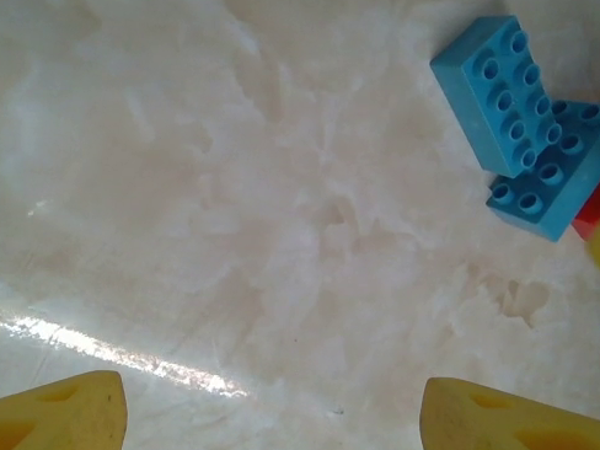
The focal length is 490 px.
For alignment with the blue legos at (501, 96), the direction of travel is right.
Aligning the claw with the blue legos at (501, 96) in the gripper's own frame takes 0.09 m to the right and 0.03 m up.
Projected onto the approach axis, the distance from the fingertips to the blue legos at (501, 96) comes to 0.13 m.
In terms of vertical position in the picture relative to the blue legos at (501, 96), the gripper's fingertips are further down.
